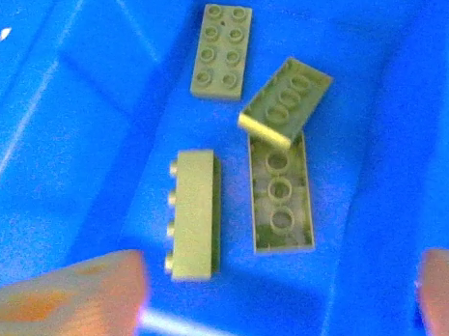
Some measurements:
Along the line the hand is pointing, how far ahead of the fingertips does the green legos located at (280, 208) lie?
100 mm ahead.

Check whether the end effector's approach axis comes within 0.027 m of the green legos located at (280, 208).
no

